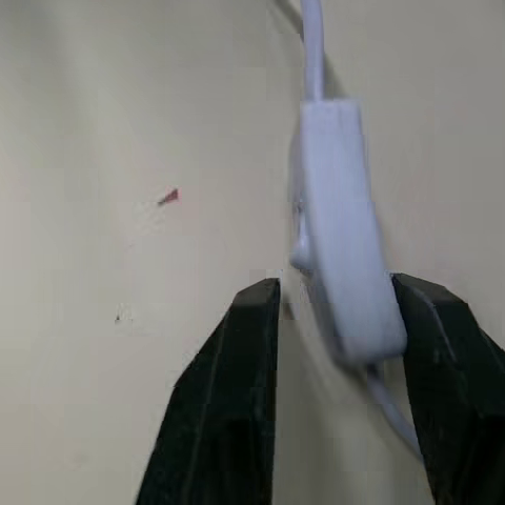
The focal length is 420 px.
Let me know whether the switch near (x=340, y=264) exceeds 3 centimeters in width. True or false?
False.

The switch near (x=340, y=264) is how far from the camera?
Around 8.1 centimeters.

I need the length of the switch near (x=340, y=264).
Around 5.6 centimeters.

